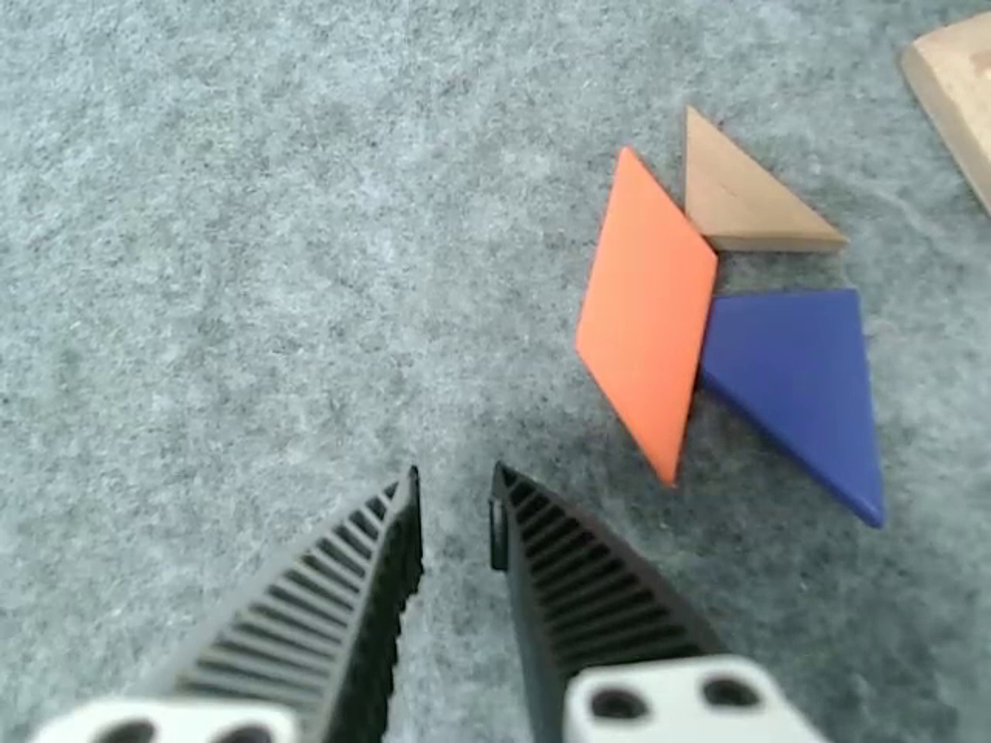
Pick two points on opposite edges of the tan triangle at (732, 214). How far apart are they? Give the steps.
Physical span: about 1.9 cm
Edge pixels: (709, 241), (768, 172)
Span in the image = sqrt((768 - 709)^2 + (241 - 172)^2) = 91 px
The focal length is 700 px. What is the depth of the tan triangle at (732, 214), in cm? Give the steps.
Distance from the camera = focal length * physical span / span in the image = 700 * 1.9 / 91 = 14.6 cm
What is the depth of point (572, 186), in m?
0.17
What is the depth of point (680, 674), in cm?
7.5
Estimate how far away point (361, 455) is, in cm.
16.4
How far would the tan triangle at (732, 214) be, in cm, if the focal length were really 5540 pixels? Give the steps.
Distance from the camera = focal length * physical span / span in the image = 5540 * 1.9 / 91 = 115.7 cm
